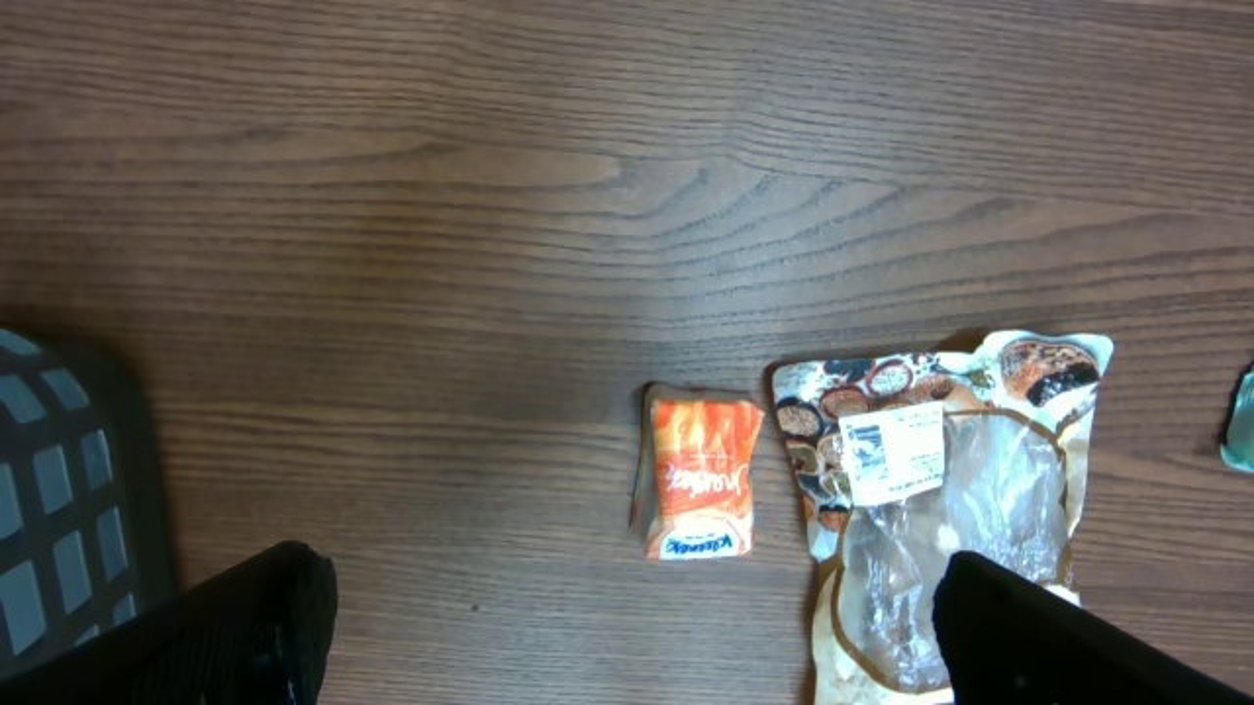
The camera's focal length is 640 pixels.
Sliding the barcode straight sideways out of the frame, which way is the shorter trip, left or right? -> Right
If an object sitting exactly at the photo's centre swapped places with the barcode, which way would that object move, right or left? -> Right
